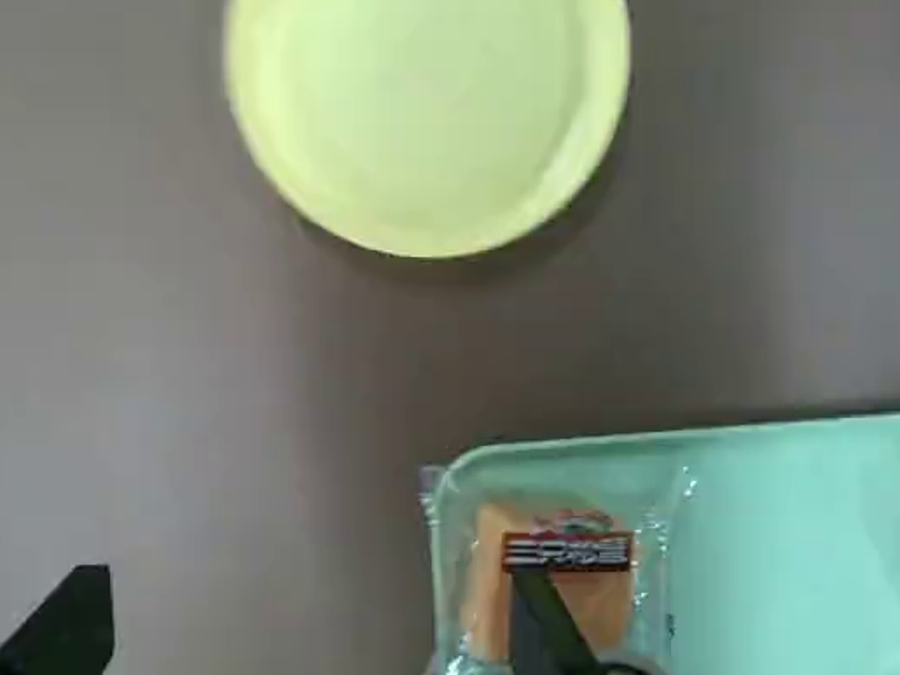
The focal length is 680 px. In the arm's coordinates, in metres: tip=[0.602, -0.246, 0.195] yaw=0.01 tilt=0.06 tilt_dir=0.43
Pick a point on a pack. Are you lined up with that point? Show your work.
Pack: at (598, 602)
Where the gripper would land: (319, 418)
Gap right in the image ≈ 0.129 m
Gap up in the image ≈ -0.080 m
Image right, in the arm's axes = (cos(yaw), sin(yaw)) = (cos(0.01), sin(0.01)) = (1.000, 0.010)
Image up, in the arm's axes = (-sin(yaw), cos(yaw)) = (-0.010, 1.000)
Move = gap right × image right + gap up × image up = 0.129 × (1.000, 0.010) + (-0.080) × (-0.010, 1.000) = (0.130, -0.079) m
Goal = tip + move = (0.602, -0.246) + (0.130, -0.079) = (0.732, -0.325) m
Distance to move = √(0.130² + (-0.079)²) = 0.152 m
Lined up (within 0.02 m)? 0.152 ≥ 0.02, so no
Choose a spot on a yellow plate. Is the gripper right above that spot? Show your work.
Yellow plate: at (427, 86)
Where the gripper would land: (319, 418)
Gap right in the image ≈ 0.055 m
Gap up in the image ≈ 0.163 m
Image right, in the arm's axes = (cos(yaw), sin(yaw)) = (cos(0.01), sin(0.01)) = (1.000, 0.010)
Image up, in the arm's axes = (-sin(yaw), cos(yaw)) = (-0.010, 1.000)
Move = gap right × image right + gap up × image up = 0.055 × (1.000, 0.010) + 0.163 × (-0.010, 1.000) = (0.053, 0.164) m
Goal = tip + move = (0.602, -0.246) + (0.053, 0.164) = (0.655, -0.082) m
Distance to move = √(0.053² + 0.164²) = 0.172 m
Lined up (within 0.02 m)? 0.172 ≥ 0.02, so no
